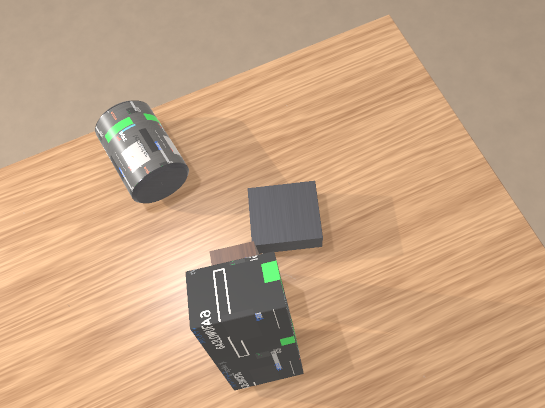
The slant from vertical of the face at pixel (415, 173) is 90°.
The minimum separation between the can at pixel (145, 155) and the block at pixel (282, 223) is 7.8 centimetres.
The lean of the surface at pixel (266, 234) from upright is 90°.
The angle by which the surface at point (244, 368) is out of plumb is 15°.
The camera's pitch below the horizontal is 71°.
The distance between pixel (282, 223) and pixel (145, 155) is 17.4 centimetres.
